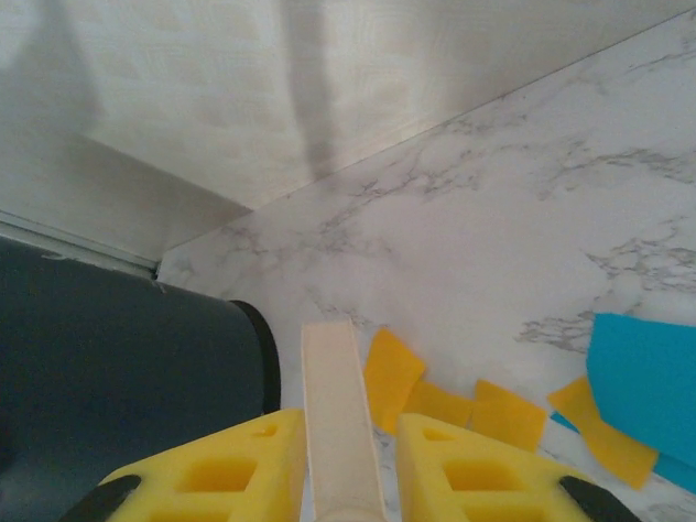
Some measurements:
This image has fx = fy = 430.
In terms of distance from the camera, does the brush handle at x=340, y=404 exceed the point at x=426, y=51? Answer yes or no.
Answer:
No
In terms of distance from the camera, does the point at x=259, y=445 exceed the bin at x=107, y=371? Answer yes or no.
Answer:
No
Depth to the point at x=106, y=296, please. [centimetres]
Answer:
30.2 centimetres
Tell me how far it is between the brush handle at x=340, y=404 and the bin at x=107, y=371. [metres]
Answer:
0.249 metres
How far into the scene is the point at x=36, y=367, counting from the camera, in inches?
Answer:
9.8 inches
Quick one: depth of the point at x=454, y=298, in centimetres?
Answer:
27.4 centimetres
